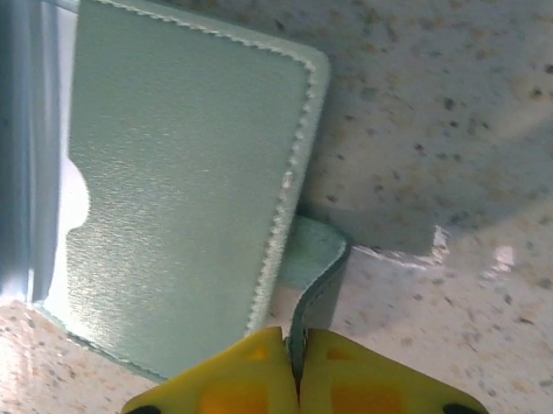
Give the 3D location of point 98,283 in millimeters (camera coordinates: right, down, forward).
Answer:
(-50, 21, 130)

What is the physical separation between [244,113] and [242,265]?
0.038 metres

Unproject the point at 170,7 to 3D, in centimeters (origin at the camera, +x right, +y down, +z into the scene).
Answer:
(-2.4, -4.5, 10.3)

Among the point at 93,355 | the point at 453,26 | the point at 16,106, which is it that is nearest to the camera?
the point at 453,26

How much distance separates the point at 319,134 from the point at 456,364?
73mm

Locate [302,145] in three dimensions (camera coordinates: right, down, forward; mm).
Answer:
(6, -14, 101)

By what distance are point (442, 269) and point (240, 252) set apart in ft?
0.167

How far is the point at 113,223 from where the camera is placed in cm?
12.1

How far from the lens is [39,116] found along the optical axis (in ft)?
0.387

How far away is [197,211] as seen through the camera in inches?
4.42

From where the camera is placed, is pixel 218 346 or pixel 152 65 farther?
pixel 218 346

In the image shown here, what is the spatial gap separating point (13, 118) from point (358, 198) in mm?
91

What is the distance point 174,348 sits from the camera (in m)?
0.131

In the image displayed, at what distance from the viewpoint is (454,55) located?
94mm

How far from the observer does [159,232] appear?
0.385 ft

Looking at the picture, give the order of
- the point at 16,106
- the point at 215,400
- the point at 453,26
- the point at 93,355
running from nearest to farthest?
the point at 215,400 < the point at 453,26 < the point at 16,106 < the point at 93,355

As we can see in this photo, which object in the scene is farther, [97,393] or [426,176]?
[97,393]

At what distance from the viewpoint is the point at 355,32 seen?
0.320ft

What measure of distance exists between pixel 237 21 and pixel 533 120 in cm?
6.9

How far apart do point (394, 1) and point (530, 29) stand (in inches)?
1.10

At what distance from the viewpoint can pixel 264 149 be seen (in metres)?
0.103

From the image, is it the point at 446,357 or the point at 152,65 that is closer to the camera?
the point at 152,65

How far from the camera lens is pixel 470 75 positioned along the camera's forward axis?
0.095 m
